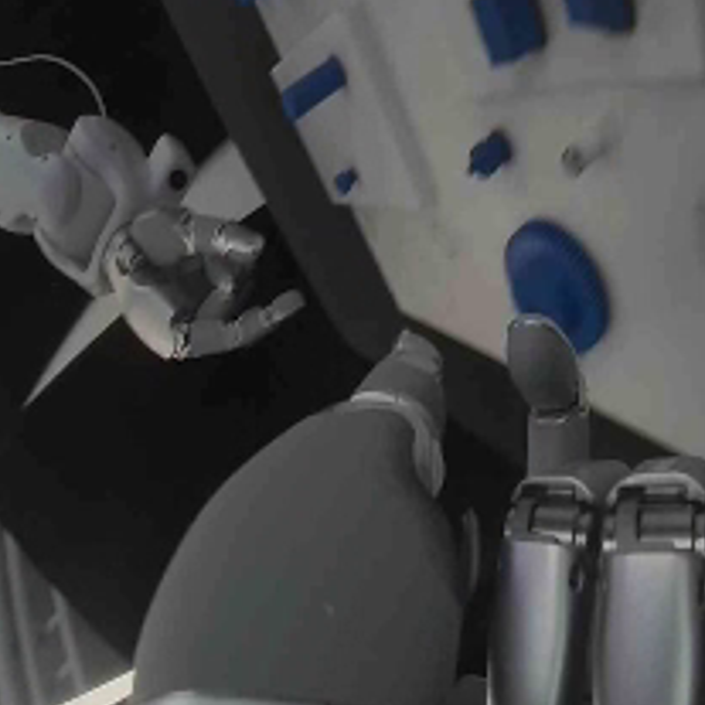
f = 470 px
In this picture, how far from the camera is point x=659, y=263?
141 millimeters.
Point x=485, y=270 is how far from the camera?
250 millimeters.
Depth estimate for point x=120, y=533, please.
1377 millimeters.
please estimate depth for point x=342, y=63
243 millimeters.
Of the two, point x=485, y=253 and point x=652, y=304, which one is farther back?
Point x=485, y=253.
From this vantage point, how far off is point x=498, y=219?
215 millimeters.
